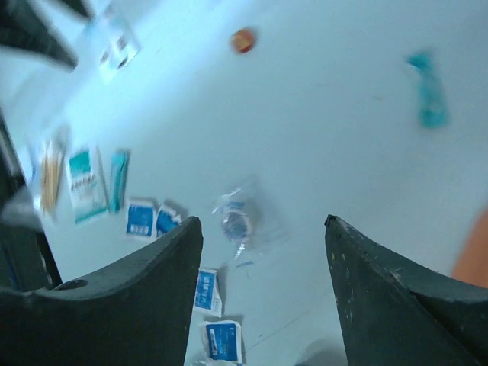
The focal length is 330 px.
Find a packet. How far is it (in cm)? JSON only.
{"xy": [208, 305], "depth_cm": 36.4}
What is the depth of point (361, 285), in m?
0.092
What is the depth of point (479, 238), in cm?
27.1
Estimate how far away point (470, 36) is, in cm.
30.5
